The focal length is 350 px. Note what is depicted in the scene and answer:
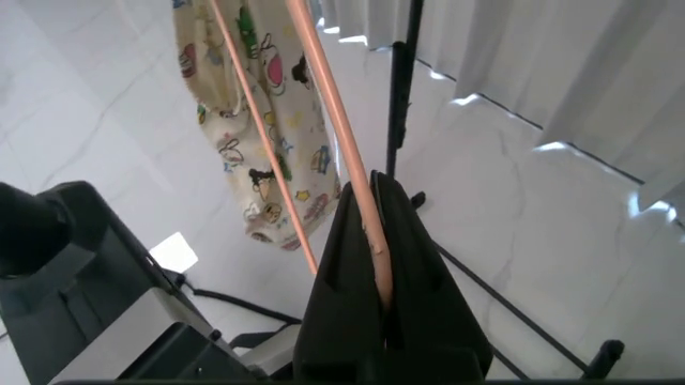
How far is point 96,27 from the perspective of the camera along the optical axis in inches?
81.46

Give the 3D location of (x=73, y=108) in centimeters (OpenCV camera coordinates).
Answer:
(-130.9, -40.9, 167.2)

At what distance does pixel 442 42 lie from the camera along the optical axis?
59.07 inches

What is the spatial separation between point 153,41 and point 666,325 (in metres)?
2.585

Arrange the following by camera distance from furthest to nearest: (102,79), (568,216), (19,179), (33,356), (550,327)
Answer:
(102,79), (19,179), (568,216), (550,327), (33,356)

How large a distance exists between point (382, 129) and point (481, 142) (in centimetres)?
41.1

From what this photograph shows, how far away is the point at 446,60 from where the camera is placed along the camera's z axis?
1.550 meters

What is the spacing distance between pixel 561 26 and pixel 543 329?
95.7cm

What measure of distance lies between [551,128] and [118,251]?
144.5 centimetres

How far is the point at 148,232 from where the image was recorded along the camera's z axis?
1301 mm

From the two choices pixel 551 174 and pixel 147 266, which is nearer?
pixel 147 266

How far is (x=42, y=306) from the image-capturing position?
14.28 inches

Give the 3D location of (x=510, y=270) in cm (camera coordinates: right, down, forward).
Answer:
(56.2, 26.0, 114.9)

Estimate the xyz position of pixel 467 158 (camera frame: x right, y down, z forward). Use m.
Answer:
(0.507, -0.135, 1.395)

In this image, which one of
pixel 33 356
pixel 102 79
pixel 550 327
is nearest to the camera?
pixel 33 356

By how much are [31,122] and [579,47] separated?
2301 millimetres

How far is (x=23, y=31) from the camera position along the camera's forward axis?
6.742 feet

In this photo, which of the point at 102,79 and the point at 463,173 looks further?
the point at 102,79

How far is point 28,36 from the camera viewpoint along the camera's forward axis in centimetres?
202.6

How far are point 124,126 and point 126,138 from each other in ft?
0.261

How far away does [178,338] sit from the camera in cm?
33.3

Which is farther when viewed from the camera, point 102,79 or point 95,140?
point 102,79

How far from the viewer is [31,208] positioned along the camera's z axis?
1.190ft
